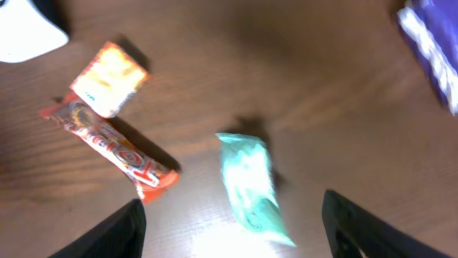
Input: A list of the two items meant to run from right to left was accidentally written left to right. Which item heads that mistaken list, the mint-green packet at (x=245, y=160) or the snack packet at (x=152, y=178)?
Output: the snack packet
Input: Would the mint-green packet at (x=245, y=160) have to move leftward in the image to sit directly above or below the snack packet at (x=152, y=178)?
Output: yes
